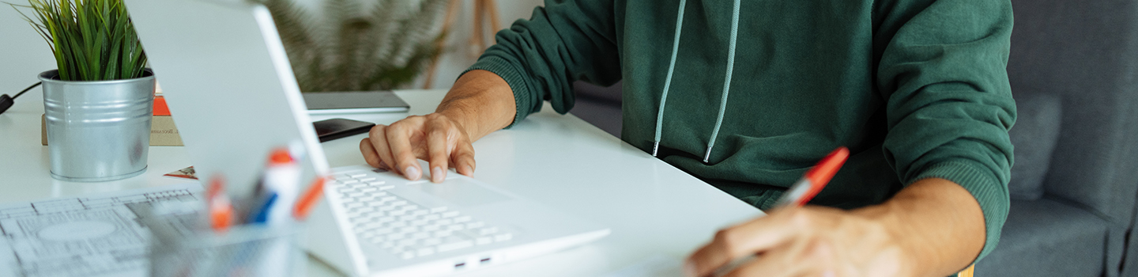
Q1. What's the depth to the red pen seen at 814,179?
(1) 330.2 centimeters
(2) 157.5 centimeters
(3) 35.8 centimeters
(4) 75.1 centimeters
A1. (4) 75.1 centimeters

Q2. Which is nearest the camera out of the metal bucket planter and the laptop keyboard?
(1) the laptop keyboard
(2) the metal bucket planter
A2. (1) the laptop keyboard

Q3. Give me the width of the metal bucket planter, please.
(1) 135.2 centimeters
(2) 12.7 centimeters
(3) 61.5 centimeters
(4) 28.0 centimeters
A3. (2) 12.7 centimeters

